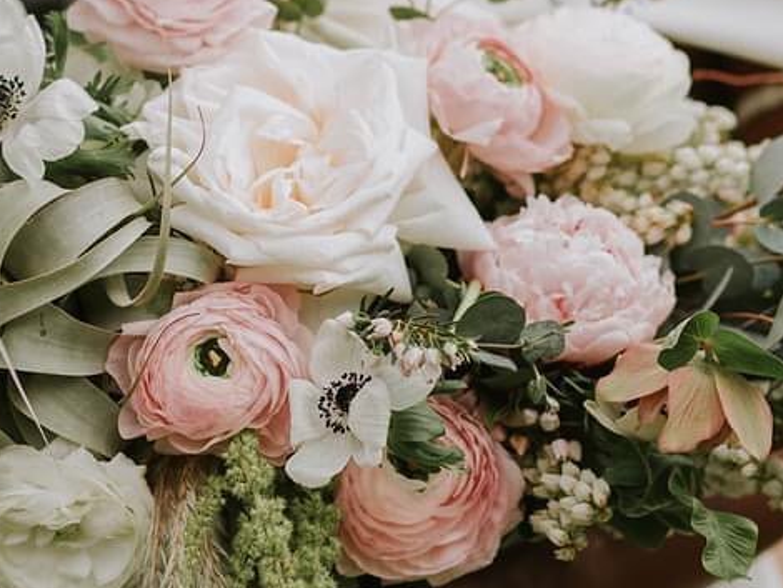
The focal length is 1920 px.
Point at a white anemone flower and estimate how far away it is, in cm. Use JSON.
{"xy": [7, 112], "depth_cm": 67.9}
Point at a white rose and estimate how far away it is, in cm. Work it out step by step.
Position in the image: (309, 165)
Edges: (145, 109), (485, 229)
Apparent size = sqrt((485 - 145)^2 + (229 - 109)^2) = 361 px
True size: about 12.8 cm
Distance from the camera = focal length * true size / apparent size = 1920 * 12.8 / 361 = 68.1 cm
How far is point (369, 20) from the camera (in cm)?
78.0
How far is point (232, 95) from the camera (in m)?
0.69
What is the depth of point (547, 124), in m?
0.74
